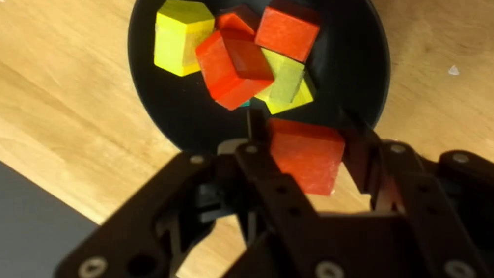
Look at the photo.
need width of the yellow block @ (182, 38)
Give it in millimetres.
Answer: 32 millimetres
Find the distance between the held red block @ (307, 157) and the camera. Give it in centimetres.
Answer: 15.7 centimetres
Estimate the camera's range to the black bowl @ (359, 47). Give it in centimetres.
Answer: 23.5 centimetres
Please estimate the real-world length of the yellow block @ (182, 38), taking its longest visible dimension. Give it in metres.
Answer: 0.052 metres
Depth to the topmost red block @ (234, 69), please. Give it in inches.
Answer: 8.6 inches
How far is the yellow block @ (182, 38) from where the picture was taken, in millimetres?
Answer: 232 millimetres
